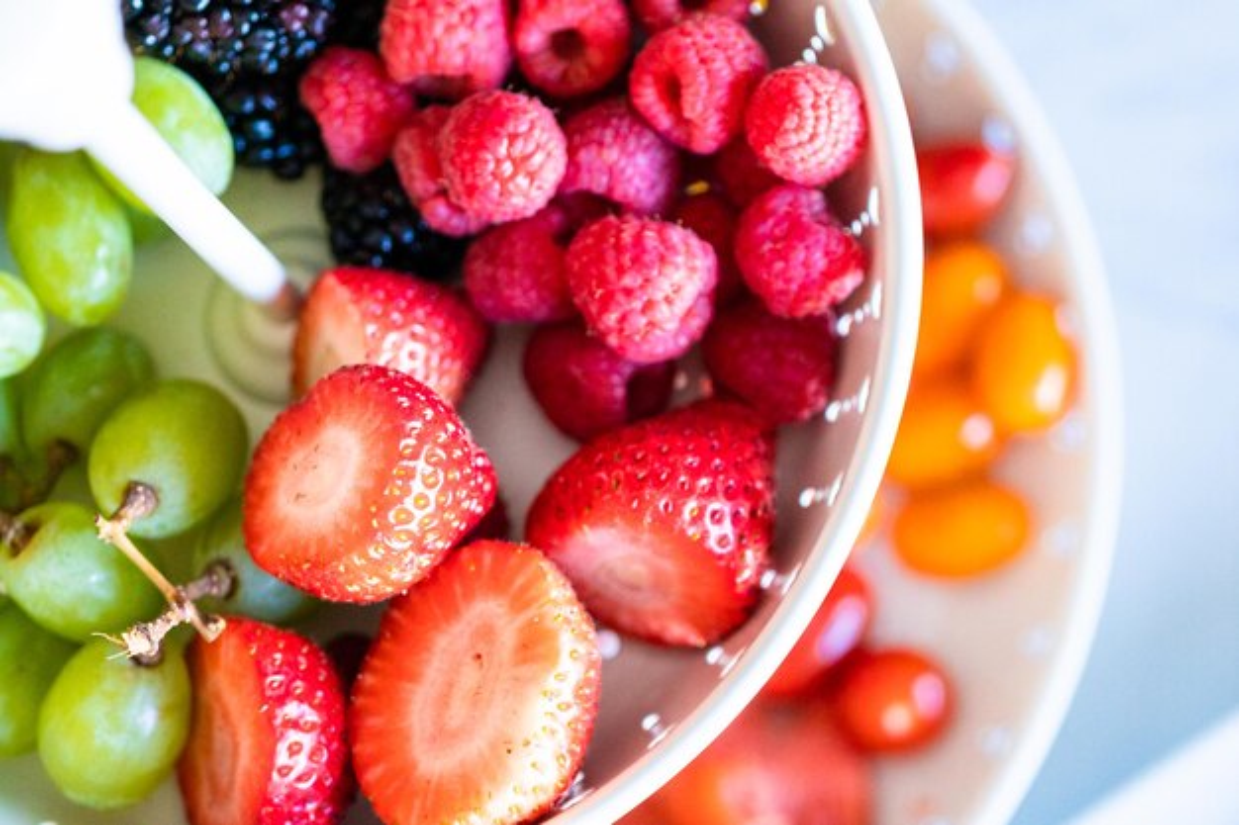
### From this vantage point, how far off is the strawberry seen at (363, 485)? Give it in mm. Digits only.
294

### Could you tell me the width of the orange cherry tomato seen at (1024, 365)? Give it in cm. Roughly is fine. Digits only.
2

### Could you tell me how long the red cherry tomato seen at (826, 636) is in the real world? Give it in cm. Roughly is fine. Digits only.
2

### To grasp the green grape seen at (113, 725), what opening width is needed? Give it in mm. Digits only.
20

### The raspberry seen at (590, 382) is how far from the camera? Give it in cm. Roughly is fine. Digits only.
32

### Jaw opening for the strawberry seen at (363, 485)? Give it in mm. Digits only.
30

